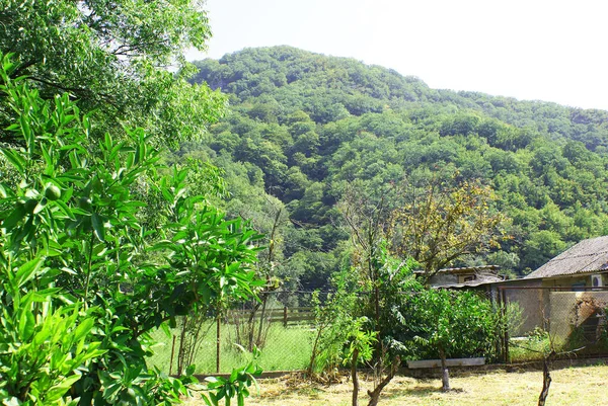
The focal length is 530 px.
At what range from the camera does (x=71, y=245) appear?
1.77 m

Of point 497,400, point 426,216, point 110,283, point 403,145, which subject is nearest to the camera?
point 110,283

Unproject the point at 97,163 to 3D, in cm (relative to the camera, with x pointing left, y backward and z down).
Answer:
(72, -183, -14)

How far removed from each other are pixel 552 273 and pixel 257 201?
59.4 feet

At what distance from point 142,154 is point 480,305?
8870mm

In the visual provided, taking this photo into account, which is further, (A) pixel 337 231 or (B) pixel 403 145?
(B) pixel 403 145

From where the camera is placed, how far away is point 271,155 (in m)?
49.8

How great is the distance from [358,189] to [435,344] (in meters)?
8.07

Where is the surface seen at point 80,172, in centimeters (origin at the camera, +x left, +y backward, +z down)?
(70, -165, -10)

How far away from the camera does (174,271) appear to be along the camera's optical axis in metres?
1.98

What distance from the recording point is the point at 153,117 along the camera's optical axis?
346 inches

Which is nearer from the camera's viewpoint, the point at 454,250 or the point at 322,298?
the point at 322,298

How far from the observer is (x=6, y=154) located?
1.60m

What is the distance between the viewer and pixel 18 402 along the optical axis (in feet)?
4.33

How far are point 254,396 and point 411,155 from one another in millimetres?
31867

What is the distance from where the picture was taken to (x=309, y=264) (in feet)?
111

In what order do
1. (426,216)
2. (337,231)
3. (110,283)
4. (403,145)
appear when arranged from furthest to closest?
(403,145) → (337,231) → (426,216) → (110,283)

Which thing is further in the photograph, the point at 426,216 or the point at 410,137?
the point at 410,137

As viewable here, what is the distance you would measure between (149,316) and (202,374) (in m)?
7.06

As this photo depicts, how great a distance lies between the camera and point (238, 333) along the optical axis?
391 inches

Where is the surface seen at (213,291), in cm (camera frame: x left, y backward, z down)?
(32, -188, 31)

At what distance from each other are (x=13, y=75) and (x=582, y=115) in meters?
72.7

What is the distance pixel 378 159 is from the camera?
3688 cm
